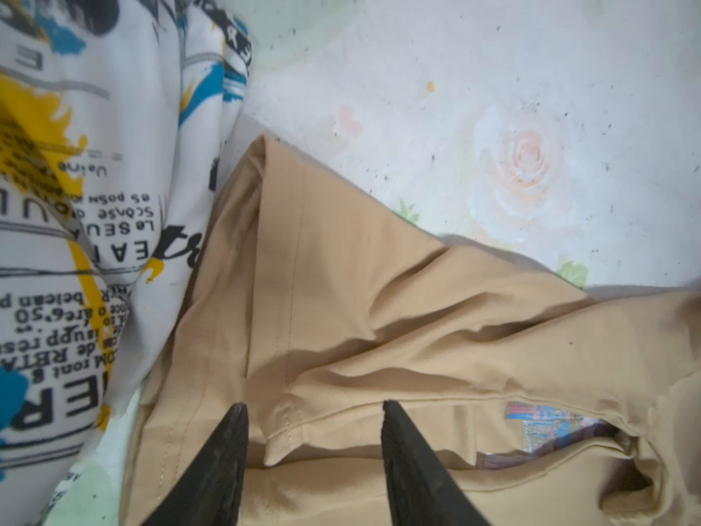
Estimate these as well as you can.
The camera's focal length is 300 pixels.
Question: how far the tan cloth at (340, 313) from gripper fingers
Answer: I'd put it at 6.1 cm.

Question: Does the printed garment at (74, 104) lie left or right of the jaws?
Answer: left

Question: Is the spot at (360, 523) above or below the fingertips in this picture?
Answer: The spot at (360, 523) appears below the fingertips in the picture.

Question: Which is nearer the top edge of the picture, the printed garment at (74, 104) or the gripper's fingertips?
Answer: The printed garment at (74, 104) is nearer the top of the picture than the gripper's fingertips.

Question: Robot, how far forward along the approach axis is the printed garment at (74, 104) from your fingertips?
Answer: Around 3.7 cm to go.

